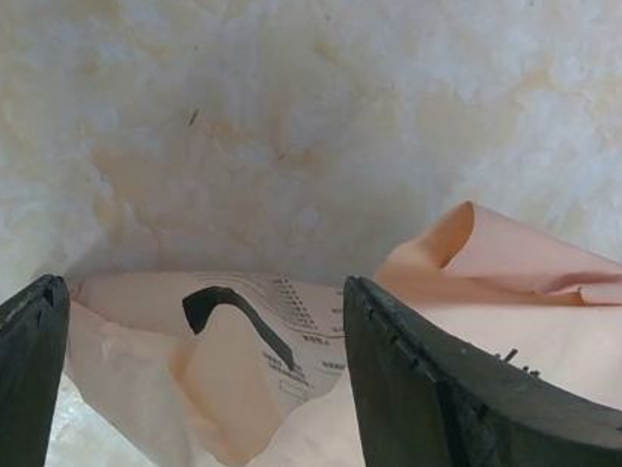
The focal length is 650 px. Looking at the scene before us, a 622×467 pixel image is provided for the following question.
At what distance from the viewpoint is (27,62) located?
0.912 feet

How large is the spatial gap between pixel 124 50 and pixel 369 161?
0.157 m

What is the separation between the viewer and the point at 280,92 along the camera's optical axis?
1.138 feet

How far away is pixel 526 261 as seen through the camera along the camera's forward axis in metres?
0.203

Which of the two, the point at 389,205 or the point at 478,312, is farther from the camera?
the point at 389,205

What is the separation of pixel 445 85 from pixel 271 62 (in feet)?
0.379

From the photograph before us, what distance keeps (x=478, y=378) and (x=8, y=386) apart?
70mm

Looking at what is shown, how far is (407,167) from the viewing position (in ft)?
1.316

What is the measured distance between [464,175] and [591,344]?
21.0cm

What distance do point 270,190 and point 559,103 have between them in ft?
0.699

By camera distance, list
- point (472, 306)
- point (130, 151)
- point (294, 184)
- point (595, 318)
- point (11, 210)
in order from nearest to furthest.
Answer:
1. point (472, 306)
2. point (595, 318)
3. point (11, 210)
4. point (130, 151)
5. point (294, 184)

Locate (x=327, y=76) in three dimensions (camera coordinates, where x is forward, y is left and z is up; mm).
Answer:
(359, -8, 86)

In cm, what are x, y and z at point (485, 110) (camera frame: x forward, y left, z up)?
(42.1, -10.6, 7.6)

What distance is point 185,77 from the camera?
0.318m

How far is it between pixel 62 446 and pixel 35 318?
25.3 centimetres

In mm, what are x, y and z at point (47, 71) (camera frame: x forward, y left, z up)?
(283, 121, 75)

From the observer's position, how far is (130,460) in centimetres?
35.5

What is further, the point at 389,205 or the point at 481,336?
the point at 389,205

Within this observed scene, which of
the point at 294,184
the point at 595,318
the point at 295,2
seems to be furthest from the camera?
the point at 294,184

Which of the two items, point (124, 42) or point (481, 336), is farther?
point (124, 42)

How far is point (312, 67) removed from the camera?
35.2cm

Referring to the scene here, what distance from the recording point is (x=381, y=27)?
0.368 metres

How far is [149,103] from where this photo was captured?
1.023 feet
